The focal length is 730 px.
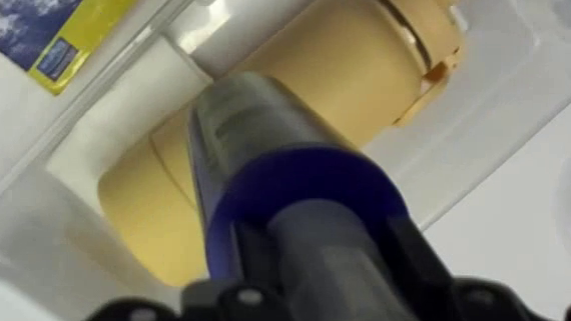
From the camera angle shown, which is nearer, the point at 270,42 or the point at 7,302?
the point at 7,302

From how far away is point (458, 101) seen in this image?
0.523 meters

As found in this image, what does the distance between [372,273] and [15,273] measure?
0.303m

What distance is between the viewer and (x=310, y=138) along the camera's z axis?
0.625 feet

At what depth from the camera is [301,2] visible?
496 millimetres

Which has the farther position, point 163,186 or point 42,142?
point 42,142

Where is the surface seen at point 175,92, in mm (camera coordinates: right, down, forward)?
(-75, -46, 493)

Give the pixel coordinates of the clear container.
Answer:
[527, 36]

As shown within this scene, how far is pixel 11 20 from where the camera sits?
16.94 inches

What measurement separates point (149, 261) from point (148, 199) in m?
0.039

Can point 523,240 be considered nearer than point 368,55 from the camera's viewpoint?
No

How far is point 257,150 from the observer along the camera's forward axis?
0.185m

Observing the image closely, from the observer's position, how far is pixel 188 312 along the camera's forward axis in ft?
0.421

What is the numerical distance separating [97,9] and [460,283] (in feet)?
1.160

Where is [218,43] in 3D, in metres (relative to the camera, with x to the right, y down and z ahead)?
(-0.045, -0.079, 0.494)

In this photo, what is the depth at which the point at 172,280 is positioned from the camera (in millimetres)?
453

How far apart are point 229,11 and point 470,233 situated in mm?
252

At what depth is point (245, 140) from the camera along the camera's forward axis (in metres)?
0.200
